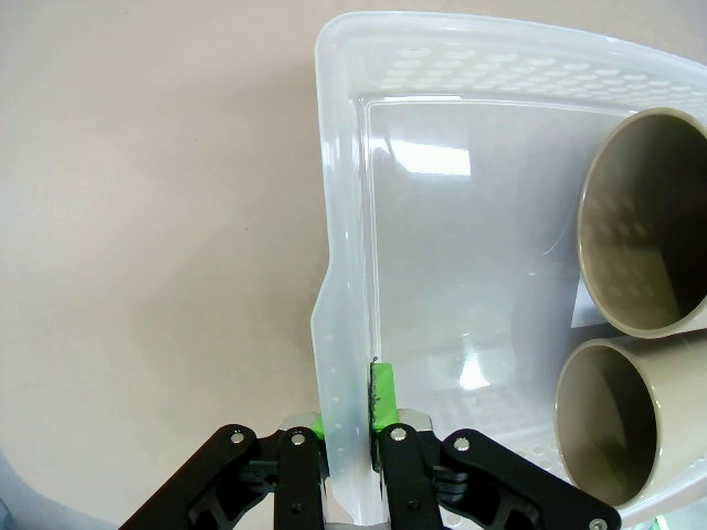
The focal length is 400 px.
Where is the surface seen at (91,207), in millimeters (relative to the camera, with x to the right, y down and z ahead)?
(-157, -38, 202)

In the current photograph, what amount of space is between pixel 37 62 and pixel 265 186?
0.185 m

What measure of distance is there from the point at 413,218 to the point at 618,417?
0.151 meters

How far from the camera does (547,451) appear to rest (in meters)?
0.220

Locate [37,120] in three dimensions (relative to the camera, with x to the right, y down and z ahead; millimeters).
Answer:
(-201, -95, 185)

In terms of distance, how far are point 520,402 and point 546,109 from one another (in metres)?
0.166

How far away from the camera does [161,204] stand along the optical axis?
0.199 meters

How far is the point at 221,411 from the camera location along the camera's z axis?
9.56 inches

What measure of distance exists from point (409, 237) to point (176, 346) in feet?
0.508

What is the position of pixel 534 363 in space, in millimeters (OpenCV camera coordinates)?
(107, 55, 215)

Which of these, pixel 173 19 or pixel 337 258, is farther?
pixel 173 19

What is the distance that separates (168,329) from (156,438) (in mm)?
104

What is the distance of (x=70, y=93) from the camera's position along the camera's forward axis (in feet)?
0.586

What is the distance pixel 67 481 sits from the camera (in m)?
0.305

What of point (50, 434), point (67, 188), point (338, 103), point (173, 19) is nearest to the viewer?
point (338, 103)

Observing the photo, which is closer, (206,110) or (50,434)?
(206,110)

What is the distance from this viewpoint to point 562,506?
71 mm

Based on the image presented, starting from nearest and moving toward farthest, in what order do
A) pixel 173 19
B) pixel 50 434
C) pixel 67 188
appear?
pixel 173 19
pixel 67 188
pixel 50 434

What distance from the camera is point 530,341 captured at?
21.0cm

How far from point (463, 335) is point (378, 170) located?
9.9cm

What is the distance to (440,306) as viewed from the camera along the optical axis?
204mm

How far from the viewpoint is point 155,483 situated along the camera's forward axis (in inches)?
11.04

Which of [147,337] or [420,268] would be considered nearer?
[420,268]
